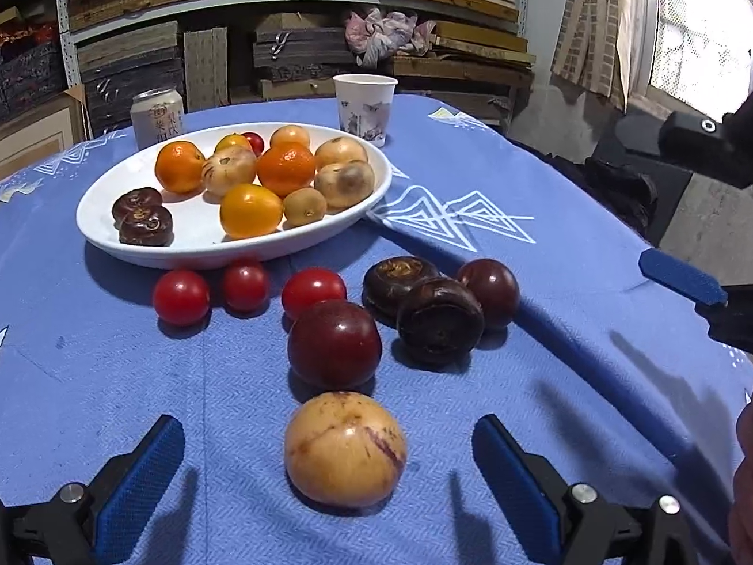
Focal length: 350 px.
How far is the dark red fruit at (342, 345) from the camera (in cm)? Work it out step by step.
True span ~ 3.9 cm
Edge pixels: (288, 345), (381, 345)
Apparent span = 381 - 288 = 93 px
Depth = focal length * true span / apparent span = 350 * 3.9 / 93 = 14.7 cm
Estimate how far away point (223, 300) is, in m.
0.197
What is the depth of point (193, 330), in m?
0.181
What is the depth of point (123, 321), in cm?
18.6
